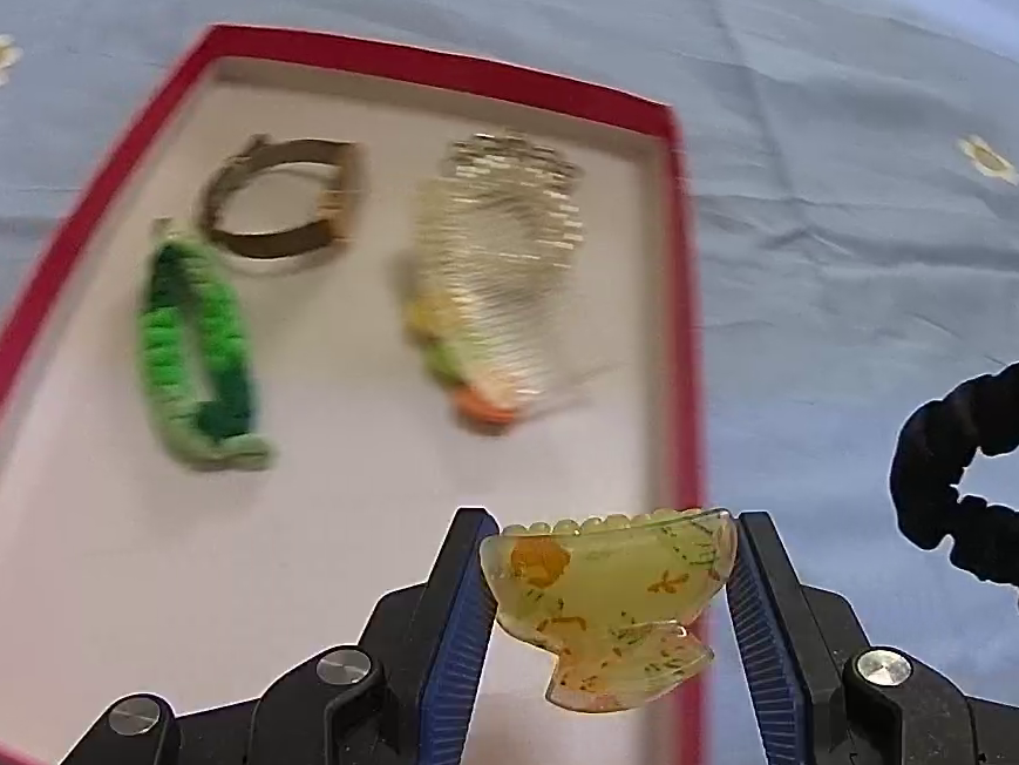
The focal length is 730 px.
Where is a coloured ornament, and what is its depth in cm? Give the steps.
Position in the image: (494, 269)
Edge pixels: (412, 261), (564, 287)
Size in pixels = √((564 − 412)² + (287 − 261)²) = 154 px
True size ≈ 5.5 cm
Distance = focal length × true size ÷ size in pixels = 730 × 5.5 ÷ 154 = 26.1 cm
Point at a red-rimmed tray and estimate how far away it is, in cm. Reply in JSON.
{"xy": [681, 304], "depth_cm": 24.4}
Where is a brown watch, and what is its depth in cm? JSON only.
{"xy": [283, 204], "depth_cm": 24.8}
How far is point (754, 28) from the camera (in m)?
0.41
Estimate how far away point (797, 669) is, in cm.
8.1
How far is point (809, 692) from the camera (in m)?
0.08
